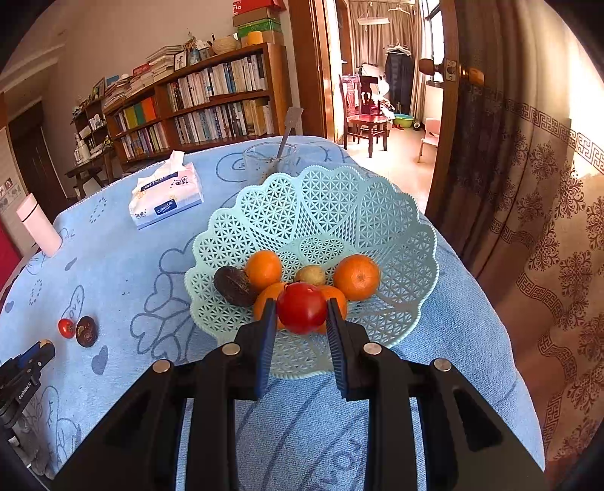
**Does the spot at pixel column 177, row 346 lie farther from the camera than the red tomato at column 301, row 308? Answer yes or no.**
Yes.

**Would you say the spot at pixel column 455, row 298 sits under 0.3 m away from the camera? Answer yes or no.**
Yes.

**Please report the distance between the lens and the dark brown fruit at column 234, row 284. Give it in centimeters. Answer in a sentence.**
The distance from the camera to the dark brown fruit at column 234, row 284 is 17.8 cm.

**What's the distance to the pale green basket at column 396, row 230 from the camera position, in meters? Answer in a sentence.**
In this image, the depth of the pale green basket at column 396, row 230 is roughly 0.206 m.

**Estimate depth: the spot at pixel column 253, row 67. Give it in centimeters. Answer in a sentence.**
From the viewpoint of this photo, the spot at pixel column 253, row 67 is 91.5 cm away.

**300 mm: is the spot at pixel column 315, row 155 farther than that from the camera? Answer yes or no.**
Yes.

